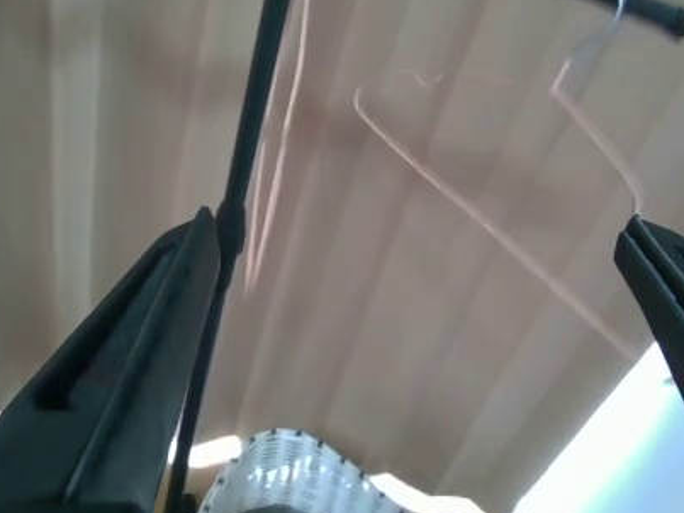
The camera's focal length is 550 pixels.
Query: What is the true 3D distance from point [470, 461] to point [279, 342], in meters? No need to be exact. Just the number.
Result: 0.54
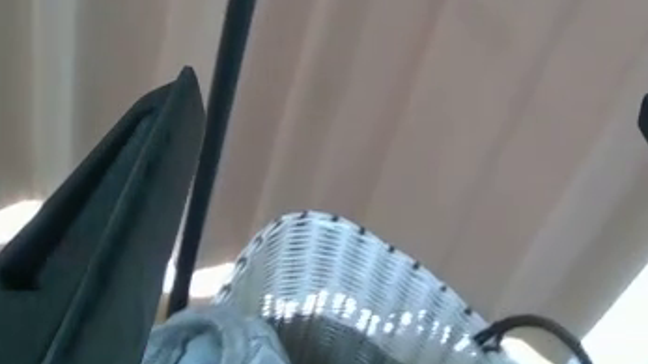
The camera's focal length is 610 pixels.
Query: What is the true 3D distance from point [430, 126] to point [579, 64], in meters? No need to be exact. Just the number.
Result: 0.25
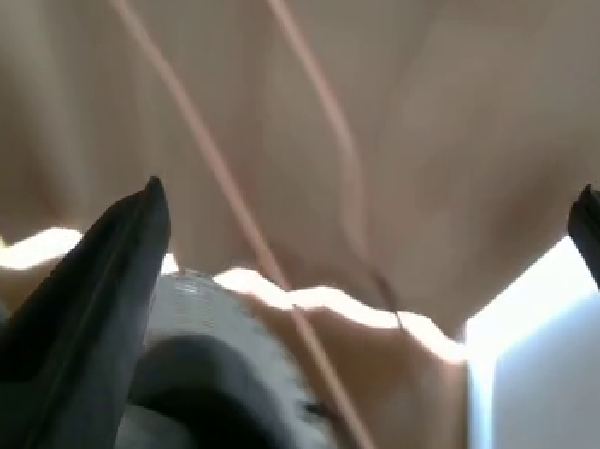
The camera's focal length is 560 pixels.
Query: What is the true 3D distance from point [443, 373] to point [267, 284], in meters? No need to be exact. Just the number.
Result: 0.40
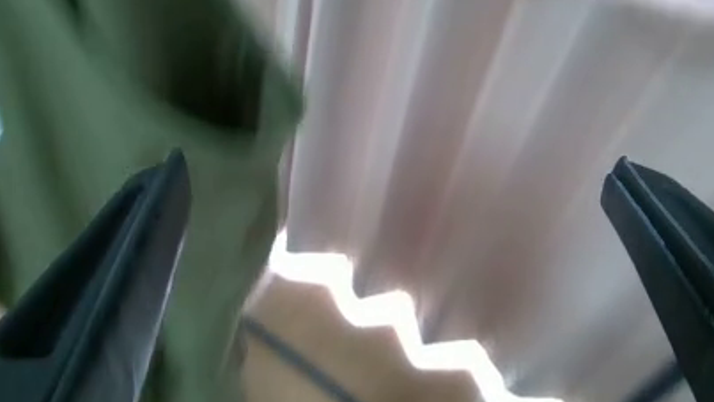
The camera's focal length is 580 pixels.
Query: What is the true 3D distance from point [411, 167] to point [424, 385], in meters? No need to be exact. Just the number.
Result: 0.44
